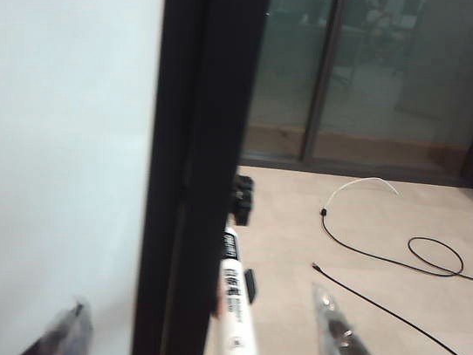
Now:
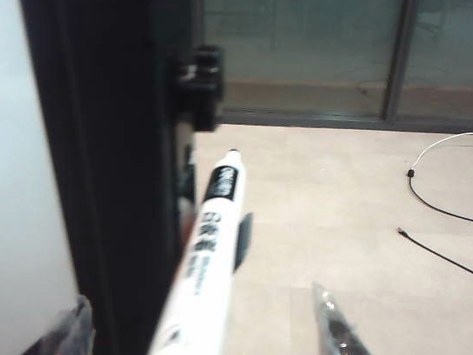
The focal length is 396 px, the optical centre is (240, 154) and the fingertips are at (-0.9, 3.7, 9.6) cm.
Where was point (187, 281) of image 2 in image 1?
[231, 313]
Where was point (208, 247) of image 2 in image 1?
[235, 292]
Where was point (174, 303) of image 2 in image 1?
[228, 326]
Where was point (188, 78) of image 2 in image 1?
[237, 196]
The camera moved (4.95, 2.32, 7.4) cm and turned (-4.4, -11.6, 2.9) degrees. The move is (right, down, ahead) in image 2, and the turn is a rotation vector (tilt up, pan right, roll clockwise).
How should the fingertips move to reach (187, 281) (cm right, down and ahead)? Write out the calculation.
Match in image 1: (231, 313)
Lens distortion: small
Without the rotation = (231, 313) rotated by (4.4, 11.6, -2.9) degrees = (318, 279)
Parallax in x = 318 - 187 = 131 px
Pixels from centre = 318 - 240 = 78 px
Depth = (focal length * move right - pixels from centre * move ahead) / parallax = (396 * 4.95 - 78 * 7.4) / 131 = (1960.2 - 577.2) / 131 = 1383 / 131 = 10.6 cm
Right of the camera = (x - centre x) * depth / focal length = (187 - 240) * 10.6 / 396 = -1.4 cm
Down from the camera = (y - centre y) * depth / focal length = (281 - 154) * 10.6 / 396 = 3.4 cm
From the fingertips = (right, down, depth) - fingertips = (-1.4, 3.4, 10.6) - (-0.9, 3.7, 9.6) = (-0.5, -0.3, 1.0) cm
Is that point where the fingertips would close? maybe
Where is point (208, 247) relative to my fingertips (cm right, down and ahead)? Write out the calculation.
Match in image 1: (235, 292)
Lens distortion: small
Without the rotation = (235, 292) rotated by (4.4, 11.6, -2.9) degrees = (322, 259)
Parallax in x = 322 - 208 = 114 px
Pixels from centre = 322 - 240 = 82 px
Depth = (focal length * move right - pixels from centre * move ahead) / parallax = (396 * 4.95 - 82 * 7.4) / 114 = (1960.2 - 606.8) / 114 = 1353.4 / 114 = 11.9 cm
Right of the camera = (x - centre x) * depth / focal length = (208 - 240) * 11.9 / 396 = -1.0 cm
Down from the camera = (y - centre y) * depth / focal length = (247 - 154) * 11.9 / 396 = 2.8 cm
From the fingertips = (right, down, depth) - fingertips = (-1.0, 2.8, 11.9) - (-0.9, 3.7, 9.6) = (-0.1, -0.9, 2.3) cm
Is that point where the fingertips would close? no
